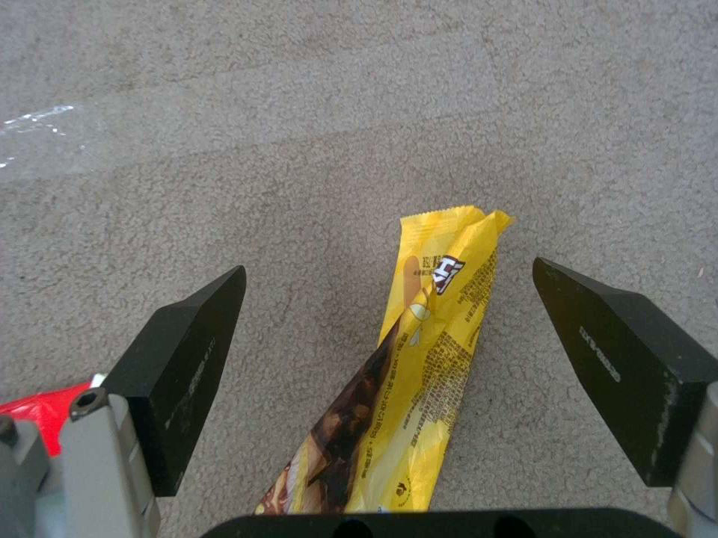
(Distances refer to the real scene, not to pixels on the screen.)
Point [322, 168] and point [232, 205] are 59 millimetres apart.
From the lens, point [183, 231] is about 227 millimetres away.
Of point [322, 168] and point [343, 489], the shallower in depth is point [343, 489].
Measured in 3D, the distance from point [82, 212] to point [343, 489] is 226 millimetres.
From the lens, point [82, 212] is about 240 millimetres away.
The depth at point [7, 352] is 222 millimetres.
